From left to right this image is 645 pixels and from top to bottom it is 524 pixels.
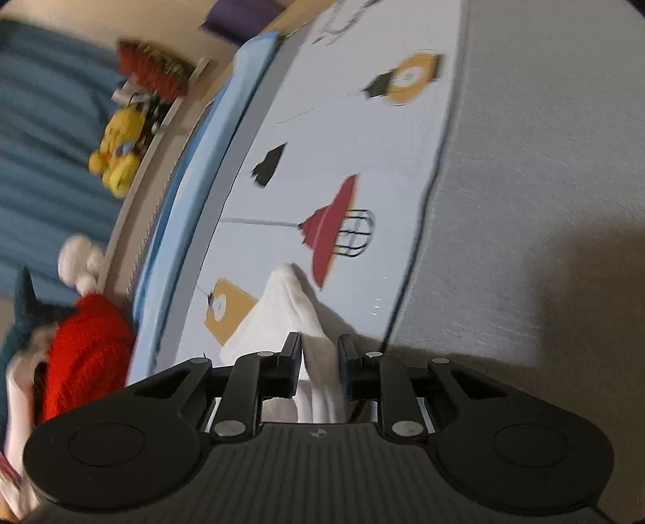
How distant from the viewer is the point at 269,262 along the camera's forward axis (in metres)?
0.256

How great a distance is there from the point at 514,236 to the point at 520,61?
0.385 feet

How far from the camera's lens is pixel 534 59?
110 millimetres

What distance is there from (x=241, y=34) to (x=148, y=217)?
75.6cm

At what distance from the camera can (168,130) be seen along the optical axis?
974mm

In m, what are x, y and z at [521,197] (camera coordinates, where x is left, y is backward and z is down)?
(-0.091, -0.110, -0.033)

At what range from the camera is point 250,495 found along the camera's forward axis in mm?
39

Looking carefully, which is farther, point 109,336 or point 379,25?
point 109,336

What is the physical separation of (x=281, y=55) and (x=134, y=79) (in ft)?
2.900

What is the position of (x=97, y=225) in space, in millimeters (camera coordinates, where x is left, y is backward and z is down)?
(1281, -1393, -259)

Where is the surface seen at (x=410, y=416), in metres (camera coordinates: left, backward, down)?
(-0.021, -0.061, 0.034)

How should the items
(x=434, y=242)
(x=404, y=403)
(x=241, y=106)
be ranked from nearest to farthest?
(x=404, y=403)
(x=434, y=242)
(x=241, y=106)

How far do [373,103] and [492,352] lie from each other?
202 mm

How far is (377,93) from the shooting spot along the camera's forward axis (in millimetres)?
214

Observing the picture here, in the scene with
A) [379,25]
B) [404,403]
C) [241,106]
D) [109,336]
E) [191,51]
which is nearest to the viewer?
[404,403]

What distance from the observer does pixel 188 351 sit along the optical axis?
0.354m

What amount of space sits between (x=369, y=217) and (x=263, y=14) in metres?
1.033

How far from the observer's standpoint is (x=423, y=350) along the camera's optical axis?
0.421 feet

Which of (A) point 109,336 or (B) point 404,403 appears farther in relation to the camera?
(A) point 109,336

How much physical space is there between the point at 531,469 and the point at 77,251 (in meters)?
1.342

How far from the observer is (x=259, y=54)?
512 millimetres

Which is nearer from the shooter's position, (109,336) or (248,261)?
(248,261)

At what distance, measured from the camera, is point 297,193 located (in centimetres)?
25.6
